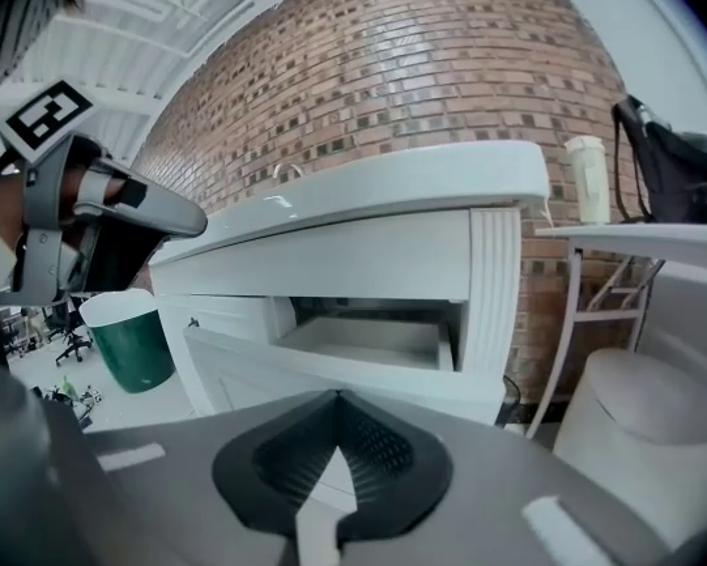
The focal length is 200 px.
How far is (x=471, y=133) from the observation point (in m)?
0.491

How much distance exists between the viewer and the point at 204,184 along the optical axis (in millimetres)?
949

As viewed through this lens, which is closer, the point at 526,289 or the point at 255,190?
the point at 526,289

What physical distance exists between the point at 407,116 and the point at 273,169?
1.804 ft

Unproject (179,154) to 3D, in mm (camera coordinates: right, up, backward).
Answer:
(-1237, 954, -998)

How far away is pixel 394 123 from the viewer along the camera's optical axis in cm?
55.3

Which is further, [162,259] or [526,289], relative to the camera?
[526,289]

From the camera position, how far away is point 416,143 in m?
0.551

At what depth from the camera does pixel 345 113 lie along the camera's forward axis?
588mm

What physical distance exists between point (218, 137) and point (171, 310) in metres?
0.988

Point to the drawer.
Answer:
[371,343]

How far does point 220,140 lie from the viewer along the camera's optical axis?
2.729 ft

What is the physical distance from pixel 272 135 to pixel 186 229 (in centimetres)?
82.9

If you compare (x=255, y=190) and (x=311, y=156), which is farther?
(x=255, y=190)

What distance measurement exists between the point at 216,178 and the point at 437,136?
3.613 ft

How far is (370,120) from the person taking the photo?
1.877 feet

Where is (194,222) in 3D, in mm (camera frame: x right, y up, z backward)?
(-144, 57, -146)

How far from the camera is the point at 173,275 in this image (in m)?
0.408
